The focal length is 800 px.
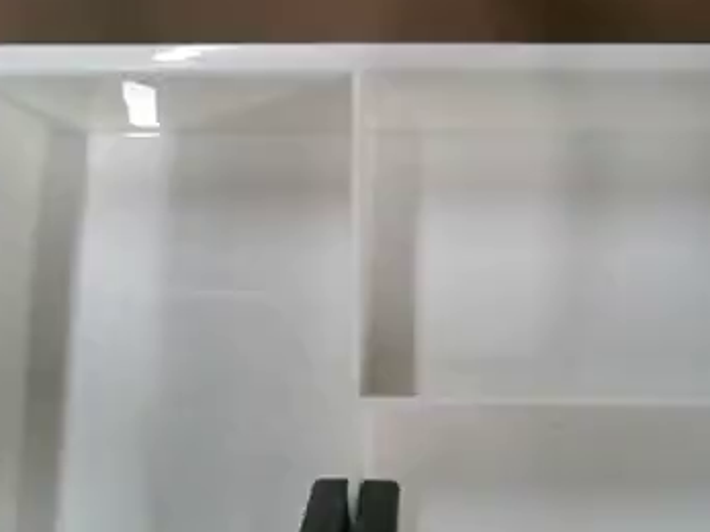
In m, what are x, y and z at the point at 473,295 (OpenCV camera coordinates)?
(0.028, 0.007, 0.186)

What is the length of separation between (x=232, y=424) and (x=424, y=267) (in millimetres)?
58

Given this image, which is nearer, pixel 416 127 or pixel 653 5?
pixel 416 127

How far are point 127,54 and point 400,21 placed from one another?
0.295 m

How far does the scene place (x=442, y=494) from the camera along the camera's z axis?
0.607 feet

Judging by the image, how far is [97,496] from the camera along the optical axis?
0.185 m

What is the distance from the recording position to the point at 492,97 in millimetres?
171

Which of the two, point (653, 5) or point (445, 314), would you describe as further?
point (653, 5)

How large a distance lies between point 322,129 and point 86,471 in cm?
9.5

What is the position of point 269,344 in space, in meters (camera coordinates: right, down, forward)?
(-0.020, 0.018, 0.187)

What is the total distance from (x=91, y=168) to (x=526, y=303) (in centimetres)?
10.6

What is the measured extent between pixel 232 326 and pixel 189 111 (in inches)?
1.96

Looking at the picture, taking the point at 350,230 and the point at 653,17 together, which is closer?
the point at 350,230

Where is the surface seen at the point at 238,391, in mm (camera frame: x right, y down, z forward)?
(-27, 29, 187)

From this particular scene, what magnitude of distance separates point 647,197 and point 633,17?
0.302 meters

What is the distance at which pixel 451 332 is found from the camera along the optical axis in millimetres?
186

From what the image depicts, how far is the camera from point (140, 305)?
18.7cm

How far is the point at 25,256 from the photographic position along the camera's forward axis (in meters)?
0.180

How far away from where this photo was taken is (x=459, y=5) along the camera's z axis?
1.440ft

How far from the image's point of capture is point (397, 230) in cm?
18.3

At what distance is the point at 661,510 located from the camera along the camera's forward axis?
185 millimetres
